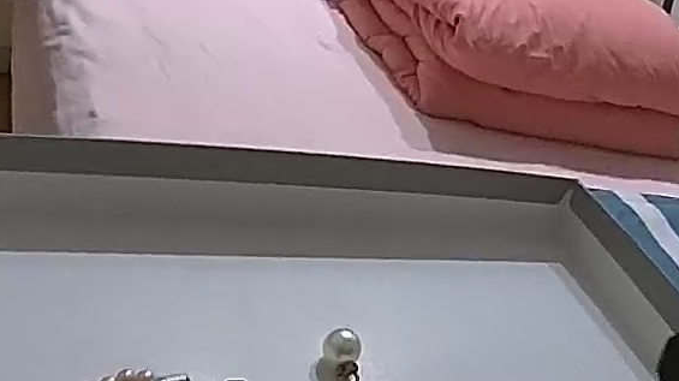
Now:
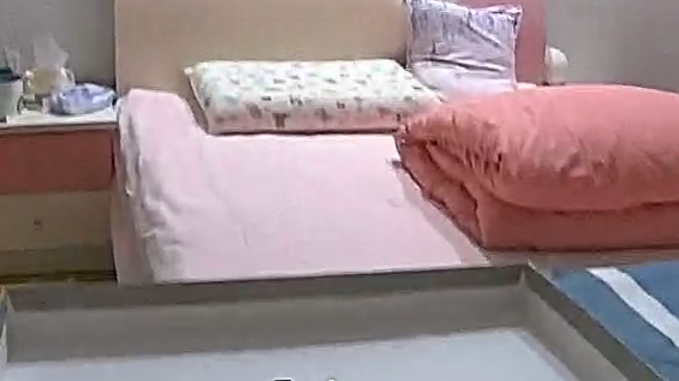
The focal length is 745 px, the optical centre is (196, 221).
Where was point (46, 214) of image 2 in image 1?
out of view
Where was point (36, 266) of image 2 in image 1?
out of view
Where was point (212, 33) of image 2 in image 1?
out of view
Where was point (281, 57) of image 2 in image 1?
out of view
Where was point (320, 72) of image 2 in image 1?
out of view
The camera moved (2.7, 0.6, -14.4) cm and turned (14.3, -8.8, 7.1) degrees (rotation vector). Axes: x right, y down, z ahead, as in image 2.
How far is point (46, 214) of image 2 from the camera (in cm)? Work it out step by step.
Match in image 1: out of view, so can't triangulate
Estimated depth ≈ 208.2 cm
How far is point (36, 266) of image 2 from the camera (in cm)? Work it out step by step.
Match in image 1: out of view, so can't triangulate
Estimated depth ≈ 213.7 cm
